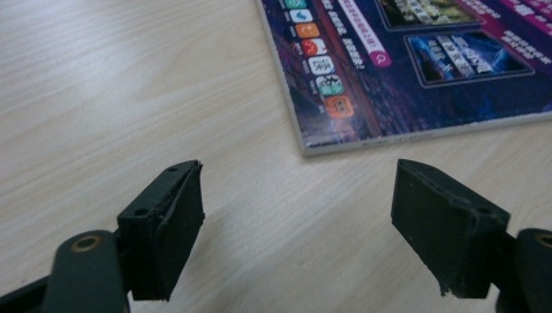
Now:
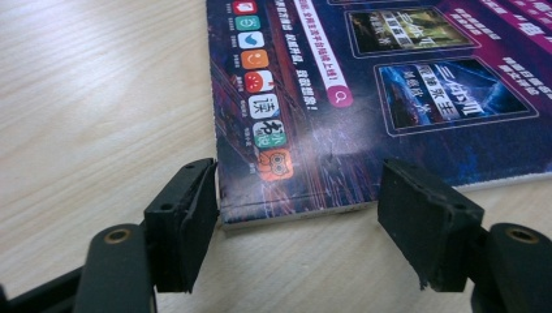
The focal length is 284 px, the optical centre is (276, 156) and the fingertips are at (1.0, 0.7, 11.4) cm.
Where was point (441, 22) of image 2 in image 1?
[453, 4]
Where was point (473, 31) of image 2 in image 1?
[478, 11]
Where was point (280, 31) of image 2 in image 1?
[323, 10]
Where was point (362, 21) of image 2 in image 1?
[389, 2]
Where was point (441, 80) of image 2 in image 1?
[458, 47]
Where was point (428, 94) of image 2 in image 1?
[449, 57]
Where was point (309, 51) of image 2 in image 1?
[350, 25]
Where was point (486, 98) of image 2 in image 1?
[494, 60]
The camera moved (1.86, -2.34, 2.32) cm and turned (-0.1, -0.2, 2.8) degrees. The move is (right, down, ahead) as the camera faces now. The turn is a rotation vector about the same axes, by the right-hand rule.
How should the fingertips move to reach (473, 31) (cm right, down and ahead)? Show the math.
Match in image 1: (478, 11)
Lens distortion: too large to triangulate
Depth by eye: about 15.9 cm
Right of the camera: about 11.2 cm
Down from the camera: about -7.1 cm
From the fingertips = (right, down, depth) - fingertips = (11.2, -7.1, 15.9) - (1.0, 0.7, 11.4) = (10.2, -7.8, 4.5) cm
Would the fingertips close on that exact spot? no
